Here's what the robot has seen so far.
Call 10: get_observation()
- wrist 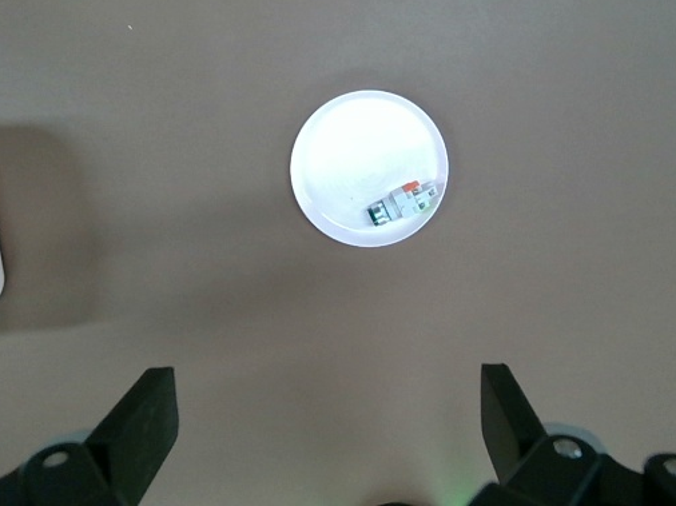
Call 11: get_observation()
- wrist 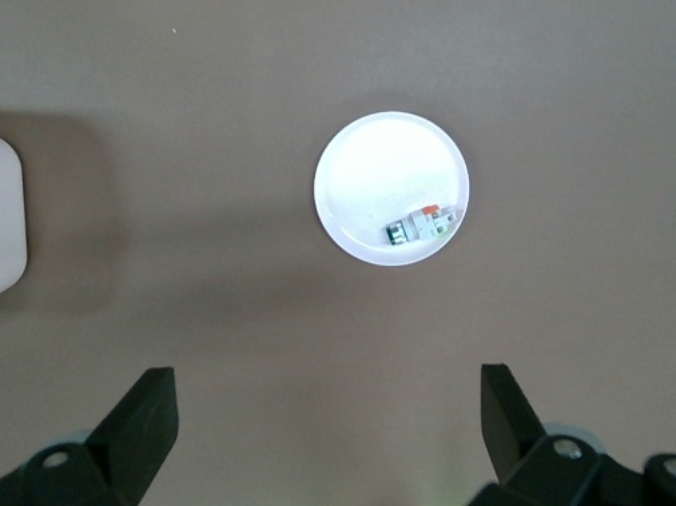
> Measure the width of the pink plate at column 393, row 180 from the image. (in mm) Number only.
188
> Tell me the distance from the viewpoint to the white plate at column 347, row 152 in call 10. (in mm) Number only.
614
